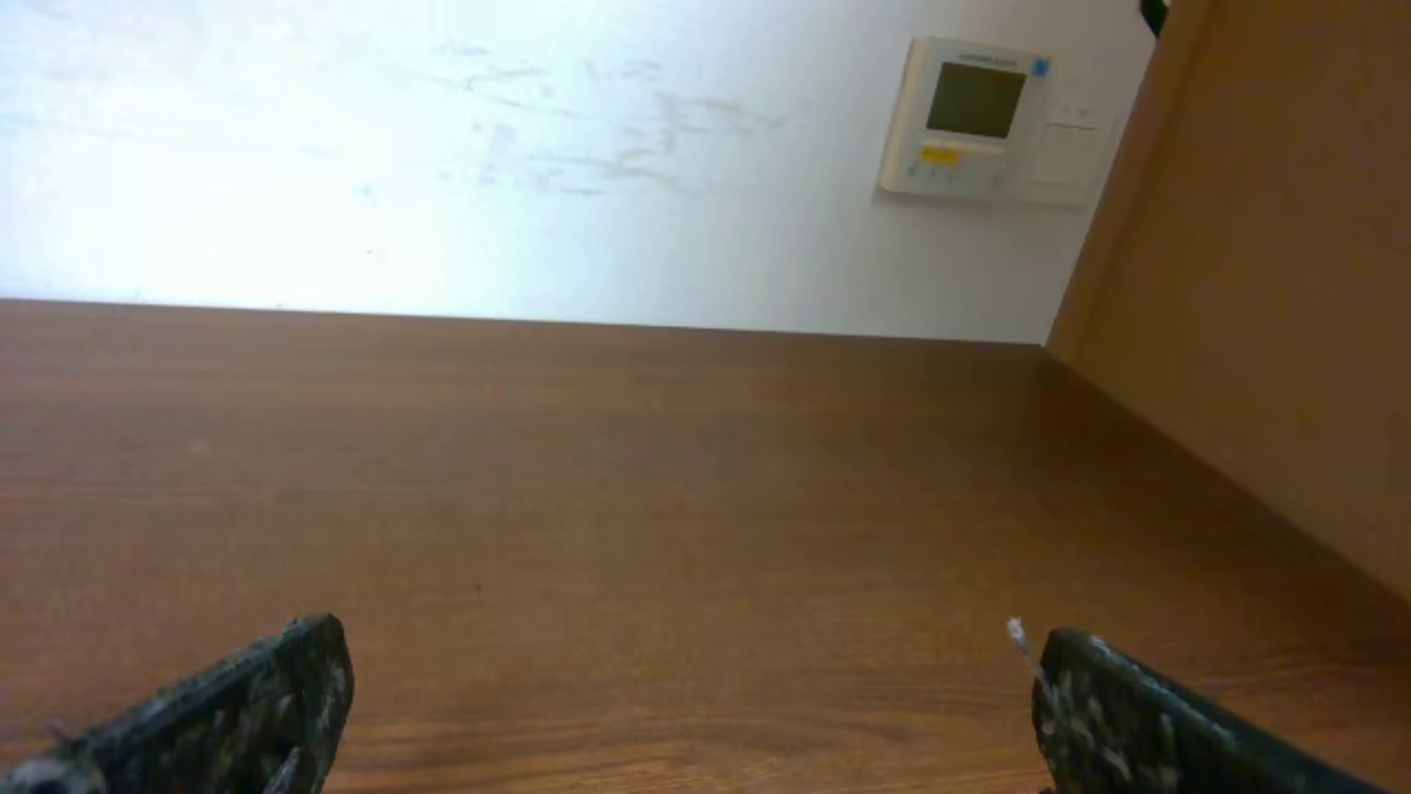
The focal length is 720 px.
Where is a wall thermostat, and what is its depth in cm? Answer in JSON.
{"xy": [968, 115], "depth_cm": 61.6}
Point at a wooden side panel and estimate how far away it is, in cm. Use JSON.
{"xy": [1257, 287], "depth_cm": 55.9}
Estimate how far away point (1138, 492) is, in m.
0.52
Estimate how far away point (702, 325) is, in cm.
65.9
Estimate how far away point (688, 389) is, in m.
0.55
